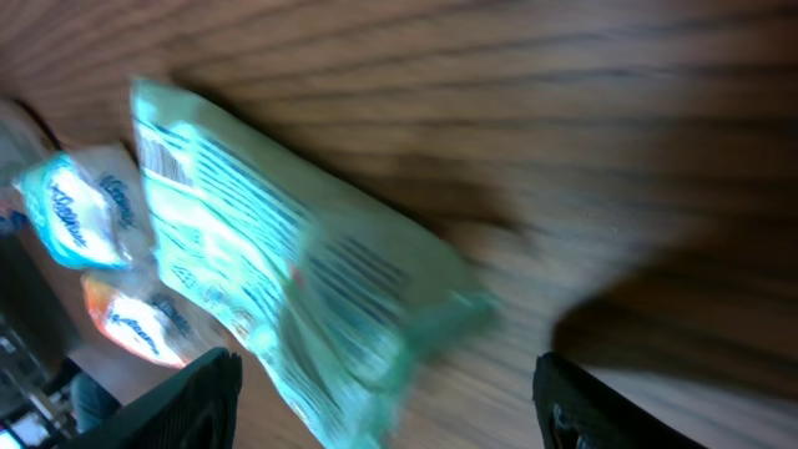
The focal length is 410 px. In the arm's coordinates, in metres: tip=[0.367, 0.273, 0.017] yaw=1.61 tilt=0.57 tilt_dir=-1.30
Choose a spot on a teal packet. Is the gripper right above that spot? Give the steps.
Teal packet: at (339, 291)
Where the gripper would land: (394, 371)
Error right in the image ~ -0.013 m
Error up in the image ~ 0.021 m
Image right, in the arm's axes = (cos(yaw), sin(yaw)) = (cos(1.61), sin(1.61)) = (-0.039, 0.999)
Image up, in the arm's axes = (-sin(yaw), cos(yaw)) = (-0.999, -0.039)
Move = error right * image right + error up * image up = -0.013 * (-0.039, 0.999) + 0.021 * (-0.999, -0.039) = (-0.020, -0.014) m
New position = tip + move = (0.367, 0.273) + (-0.020, -0.014) = (0.347, 0.259) m
Length of the move = sqrt((-0.020)**2 + (-0.014)**2) = 0.024 m
Lined up (within 0.02 m)? 0.024 >= 0.02, so no
